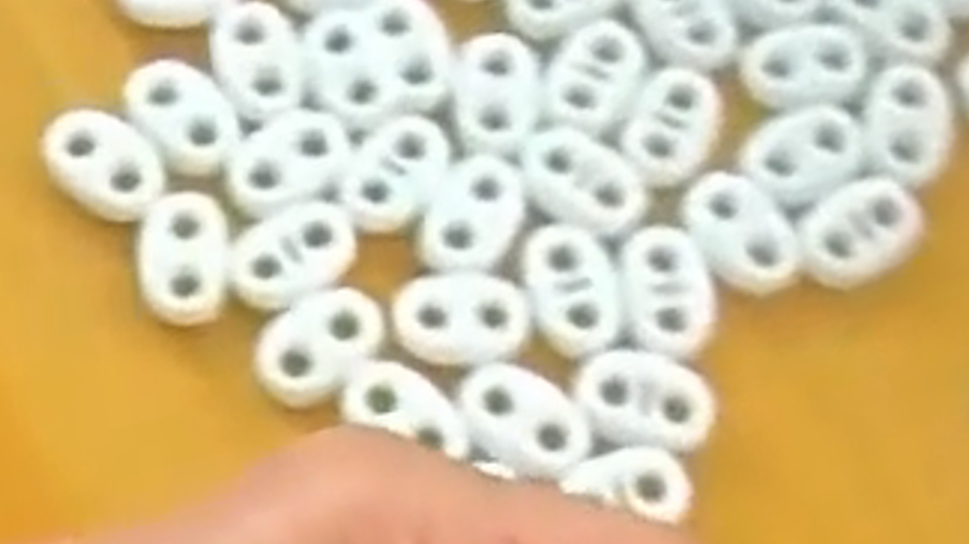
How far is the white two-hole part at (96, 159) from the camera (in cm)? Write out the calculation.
Edges: (52, 120), (151, 207)
Real size ≈ 2.3 cm
Apparent size = sqrt((151 - 52)^2 + (207 - 120)^2) = 132 px
Focal length ≈ 1900 px
Depth = focal length * real size / apparent size = 1900 * 2.3 / 132 = 33.1 cm
